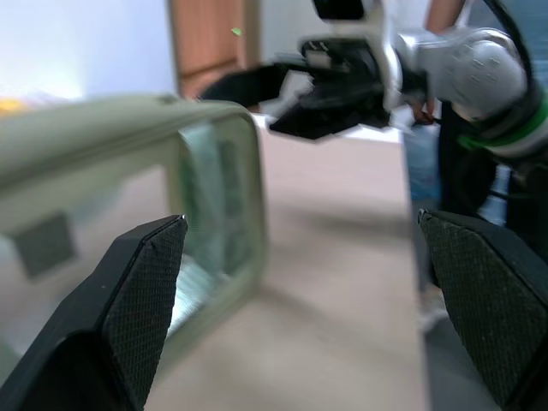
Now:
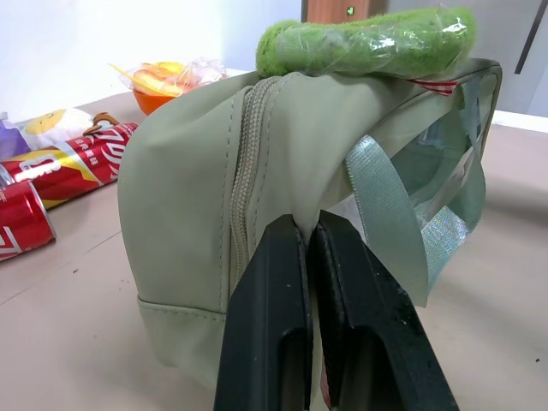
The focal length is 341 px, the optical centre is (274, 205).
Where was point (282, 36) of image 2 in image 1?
out of view
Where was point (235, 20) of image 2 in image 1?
[88, 47]
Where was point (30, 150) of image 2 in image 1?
out of view
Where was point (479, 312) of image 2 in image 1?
[281, 307]
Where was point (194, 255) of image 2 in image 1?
out of view
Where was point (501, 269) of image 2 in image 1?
[308, 265]
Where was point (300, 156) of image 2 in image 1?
out of view
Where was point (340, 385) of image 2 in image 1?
on the gripper
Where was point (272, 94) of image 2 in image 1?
out of view
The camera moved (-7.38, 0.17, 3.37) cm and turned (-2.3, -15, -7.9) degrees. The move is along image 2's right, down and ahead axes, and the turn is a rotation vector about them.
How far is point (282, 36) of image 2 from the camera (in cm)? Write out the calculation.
Same point in image 1: out of view, so can't triangulate
Depth by eye ≈ 12.2 cm
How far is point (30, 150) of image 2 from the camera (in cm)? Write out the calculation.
Same point in image 1: out of view, so can't triangulate
Depth by eye ≈ 32.0 cm
